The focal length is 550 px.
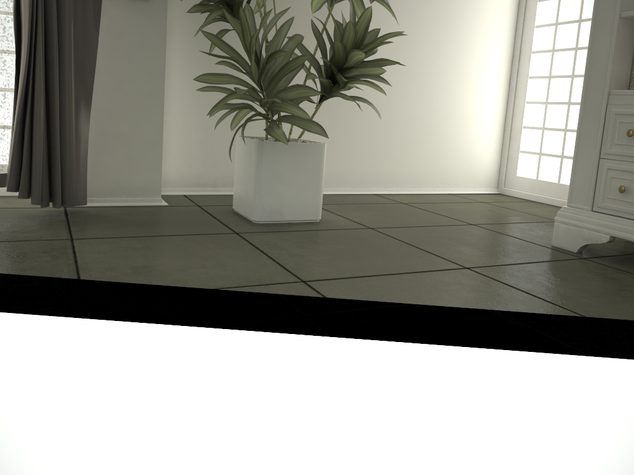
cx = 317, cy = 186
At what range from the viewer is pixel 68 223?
2085 millimetres

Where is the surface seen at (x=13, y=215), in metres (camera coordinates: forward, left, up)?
(2.15, 1.20, -0.12)

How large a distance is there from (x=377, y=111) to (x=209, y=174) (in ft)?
3.43

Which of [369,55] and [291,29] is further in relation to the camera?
[291,29]

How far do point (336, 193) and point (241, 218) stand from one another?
3.37 feet

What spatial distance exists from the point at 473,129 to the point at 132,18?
2.37m

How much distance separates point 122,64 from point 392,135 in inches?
68.2

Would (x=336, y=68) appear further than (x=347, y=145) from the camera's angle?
No

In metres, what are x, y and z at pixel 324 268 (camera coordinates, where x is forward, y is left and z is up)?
(1.73, -0.02, -0.26)

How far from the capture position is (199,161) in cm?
296

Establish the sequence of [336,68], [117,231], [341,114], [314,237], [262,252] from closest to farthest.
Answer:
[262,252]
[117,231]
[314,237]
[336,68]
[341,114]

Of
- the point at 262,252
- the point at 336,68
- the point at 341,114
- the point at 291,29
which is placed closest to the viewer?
the point at 262,252

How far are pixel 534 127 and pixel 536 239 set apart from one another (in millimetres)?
1520

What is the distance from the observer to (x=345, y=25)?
221 centimetres

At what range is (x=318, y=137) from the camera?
326 cm

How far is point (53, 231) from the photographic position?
6.42ft

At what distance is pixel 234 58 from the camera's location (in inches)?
85.5

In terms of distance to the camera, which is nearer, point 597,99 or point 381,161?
point 597,99

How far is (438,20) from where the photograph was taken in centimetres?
352

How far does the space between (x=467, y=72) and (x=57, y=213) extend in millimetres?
2682

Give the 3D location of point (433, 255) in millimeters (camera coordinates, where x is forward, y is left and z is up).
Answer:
(1995, -424, -255)

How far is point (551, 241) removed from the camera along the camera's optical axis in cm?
240

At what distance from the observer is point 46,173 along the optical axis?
212 cm
